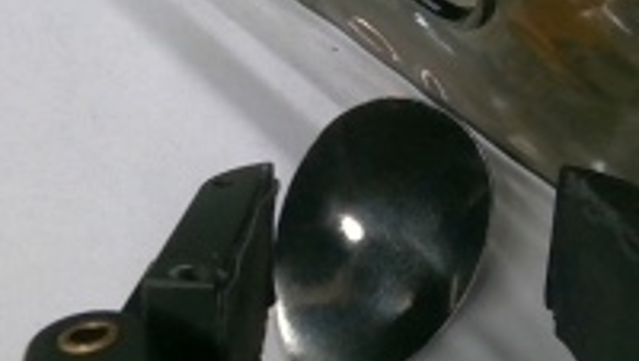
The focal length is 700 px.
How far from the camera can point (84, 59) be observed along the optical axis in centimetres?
16.5

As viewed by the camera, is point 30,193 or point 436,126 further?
point 30,193

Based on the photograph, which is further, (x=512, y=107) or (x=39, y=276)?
(x=39, y=276)

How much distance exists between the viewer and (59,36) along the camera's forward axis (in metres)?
0.170

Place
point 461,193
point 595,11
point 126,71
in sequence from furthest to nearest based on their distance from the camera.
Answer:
point 126,71 > point 461,193 > point 595,11

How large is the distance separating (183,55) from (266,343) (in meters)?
0.071

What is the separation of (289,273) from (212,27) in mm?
70

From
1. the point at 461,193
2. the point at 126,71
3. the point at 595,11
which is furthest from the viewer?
the point at 126,71

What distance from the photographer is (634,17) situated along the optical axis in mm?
83

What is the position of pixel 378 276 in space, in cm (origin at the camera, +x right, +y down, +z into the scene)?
(1.0, 1.5, 11.1)

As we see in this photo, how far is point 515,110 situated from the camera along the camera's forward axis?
0.389ft

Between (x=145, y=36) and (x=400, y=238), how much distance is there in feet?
0.286

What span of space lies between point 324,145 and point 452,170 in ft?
0.070

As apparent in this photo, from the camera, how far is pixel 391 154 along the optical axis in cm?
11.4

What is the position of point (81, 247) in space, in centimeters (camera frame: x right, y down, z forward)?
(-4.7, 1.3, 14.1)

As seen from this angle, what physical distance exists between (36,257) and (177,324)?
8.6 cm

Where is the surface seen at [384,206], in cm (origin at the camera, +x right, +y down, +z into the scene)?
(1.1, 0.4, 11.1)

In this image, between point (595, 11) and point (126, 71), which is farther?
point (126, 71)

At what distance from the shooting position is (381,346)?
114mm

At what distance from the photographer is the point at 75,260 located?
0.140 meters

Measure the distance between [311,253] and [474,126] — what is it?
43 millimetres

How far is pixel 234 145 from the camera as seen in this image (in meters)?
0.145

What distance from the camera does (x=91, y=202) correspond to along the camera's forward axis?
0.145m
